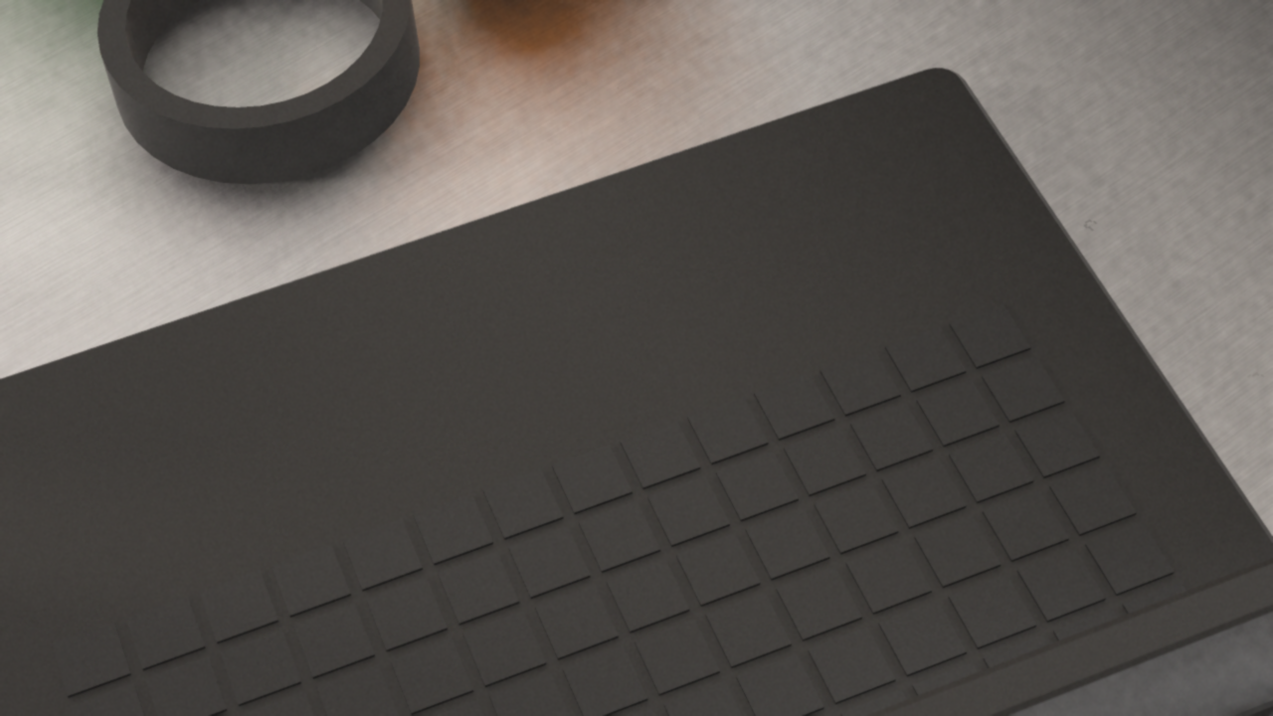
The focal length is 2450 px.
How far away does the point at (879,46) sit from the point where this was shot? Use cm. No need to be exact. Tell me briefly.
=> 74 centimeters, roughly.
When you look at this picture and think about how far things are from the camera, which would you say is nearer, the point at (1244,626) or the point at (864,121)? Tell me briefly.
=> The point at (1244,626) sits closer.
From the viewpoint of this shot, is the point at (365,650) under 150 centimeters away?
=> yes
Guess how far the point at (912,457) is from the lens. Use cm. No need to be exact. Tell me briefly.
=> Roughly 63 centimeters from the viewpoint.
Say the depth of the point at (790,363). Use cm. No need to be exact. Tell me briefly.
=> Around 65 centimeters.
